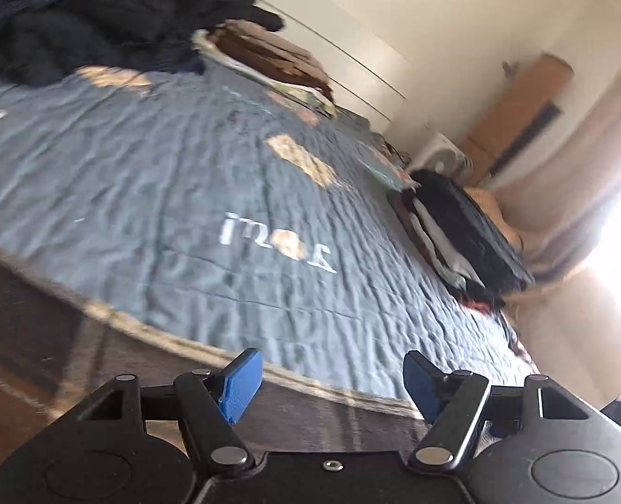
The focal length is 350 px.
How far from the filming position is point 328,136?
122.4 centimetres

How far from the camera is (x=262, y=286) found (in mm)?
426

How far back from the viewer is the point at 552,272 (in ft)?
4.408

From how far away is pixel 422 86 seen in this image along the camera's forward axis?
1.870m

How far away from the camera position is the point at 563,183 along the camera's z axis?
1.451 m

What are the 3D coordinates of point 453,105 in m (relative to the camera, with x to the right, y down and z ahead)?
(0.909, -0.967, 1.993)

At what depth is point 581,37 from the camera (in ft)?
4.929

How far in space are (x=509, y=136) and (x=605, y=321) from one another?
126.0 centimetres

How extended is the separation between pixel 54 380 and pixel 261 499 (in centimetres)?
22.6

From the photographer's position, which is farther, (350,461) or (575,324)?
(575,324)

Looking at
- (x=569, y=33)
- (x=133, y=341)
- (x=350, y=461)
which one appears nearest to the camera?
(x=350, y=461)

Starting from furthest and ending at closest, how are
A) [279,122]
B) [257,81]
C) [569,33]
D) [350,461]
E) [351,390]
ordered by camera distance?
[569,33], [257,81], [279,122], [351,390], [350,461]

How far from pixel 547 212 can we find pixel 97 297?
187.2 centimetres

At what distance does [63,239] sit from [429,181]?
98.3 cm

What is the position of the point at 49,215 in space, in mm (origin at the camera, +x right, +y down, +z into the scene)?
(-269, -42, 284)

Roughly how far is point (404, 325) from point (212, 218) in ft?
1.154

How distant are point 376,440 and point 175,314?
0.243 metres

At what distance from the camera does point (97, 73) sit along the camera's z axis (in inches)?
21.98

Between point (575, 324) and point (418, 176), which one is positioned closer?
point (418, 176)

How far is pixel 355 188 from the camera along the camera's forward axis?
3.093ft

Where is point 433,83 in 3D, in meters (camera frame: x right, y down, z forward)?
(0.730, -1.045, 1.871)

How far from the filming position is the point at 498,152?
1.898m

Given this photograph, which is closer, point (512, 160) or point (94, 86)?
point (94, 86)
